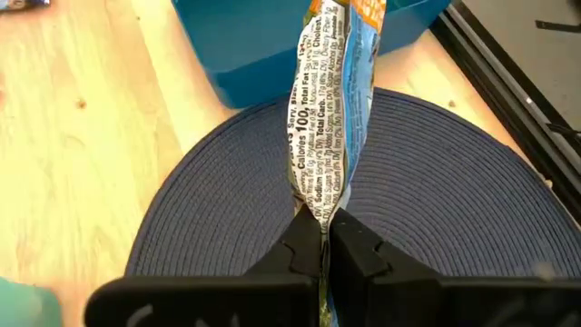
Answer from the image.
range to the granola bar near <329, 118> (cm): 9.5
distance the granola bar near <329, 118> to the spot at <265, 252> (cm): 16.7
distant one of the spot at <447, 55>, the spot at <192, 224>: spot at <447, 55>
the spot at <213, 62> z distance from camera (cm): 30.2
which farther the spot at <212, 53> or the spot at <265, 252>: spot at <212, 53>
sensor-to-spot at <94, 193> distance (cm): 24.9
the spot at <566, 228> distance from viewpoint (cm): 25.2
